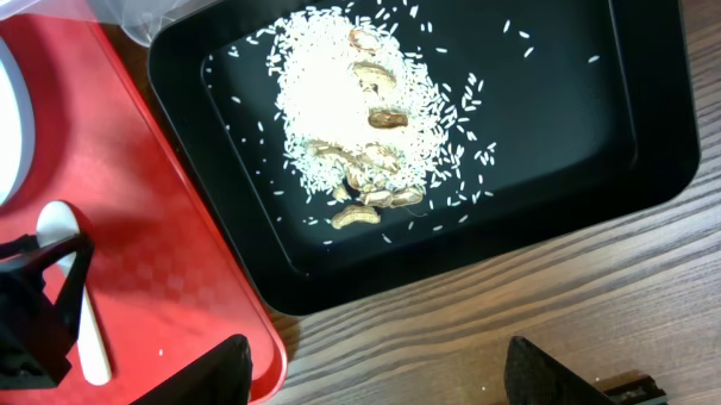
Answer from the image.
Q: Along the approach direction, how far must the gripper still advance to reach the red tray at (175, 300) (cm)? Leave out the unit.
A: 16.9
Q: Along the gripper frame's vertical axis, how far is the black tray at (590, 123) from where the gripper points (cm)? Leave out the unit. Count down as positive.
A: -2.2
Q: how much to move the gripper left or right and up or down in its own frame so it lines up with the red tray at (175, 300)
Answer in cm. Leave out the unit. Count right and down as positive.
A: (-15.8, 11.5)
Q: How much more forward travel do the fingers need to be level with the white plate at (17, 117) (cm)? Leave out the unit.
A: 17.0
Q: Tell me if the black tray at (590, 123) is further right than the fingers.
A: Yes
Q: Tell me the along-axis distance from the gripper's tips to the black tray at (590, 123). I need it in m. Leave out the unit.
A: 0.170
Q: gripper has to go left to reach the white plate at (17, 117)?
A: Yes
